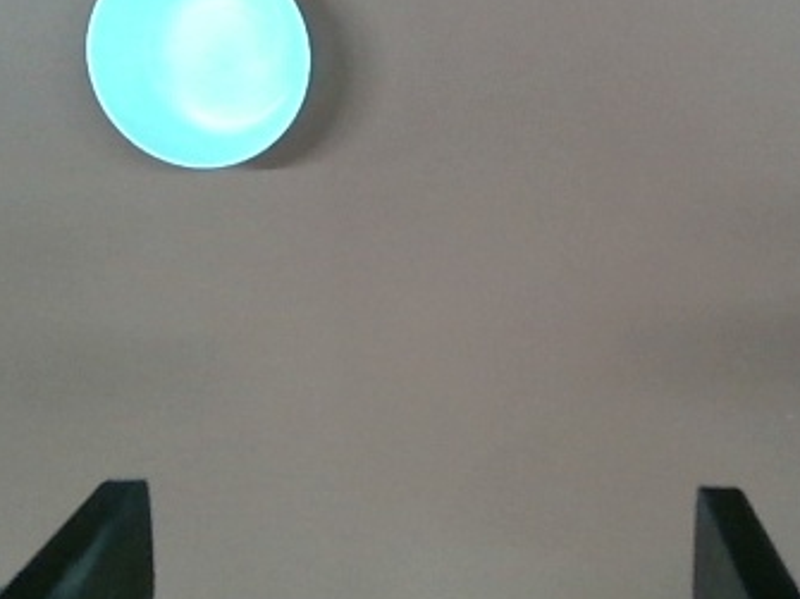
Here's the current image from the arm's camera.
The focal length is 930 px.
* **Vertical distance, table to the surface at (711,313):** 0 mm
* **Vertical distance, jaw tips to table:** 376 mm
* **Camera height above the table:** 527 mm
